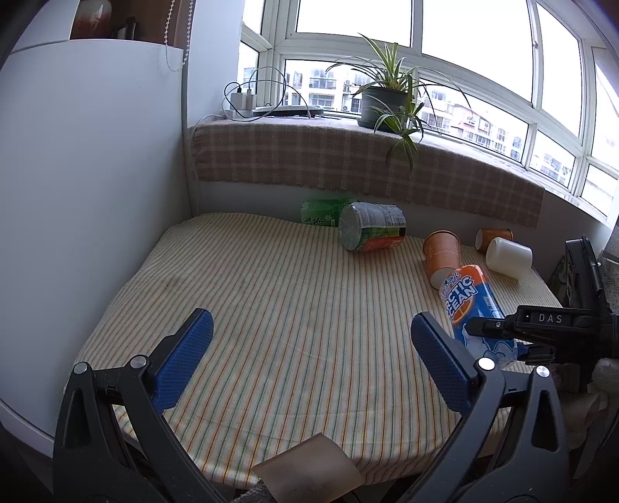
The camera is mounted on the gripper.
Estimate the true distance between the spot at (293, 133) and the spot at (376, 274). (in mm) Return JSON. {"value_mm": 314}
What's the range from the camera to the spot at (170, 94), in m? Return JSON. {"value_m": 0.359}
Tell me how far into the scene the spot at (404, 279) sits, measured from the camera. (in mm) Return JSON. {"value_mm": 364}
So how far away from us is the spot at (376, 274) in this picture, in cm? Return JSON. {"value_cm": 37.0}
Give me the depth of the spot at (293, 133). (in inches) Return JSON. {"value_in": 17.4}
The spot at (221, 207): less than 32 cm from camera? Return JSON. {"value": false}
